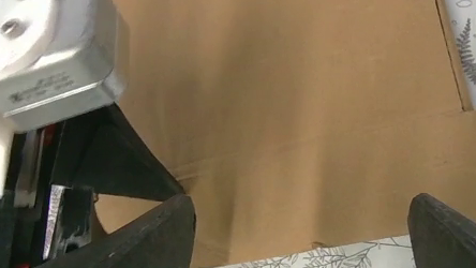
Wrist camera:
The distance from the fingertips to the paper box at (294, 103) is 16 centimetres.
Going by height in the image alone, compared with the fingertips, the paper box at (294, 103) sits higher.
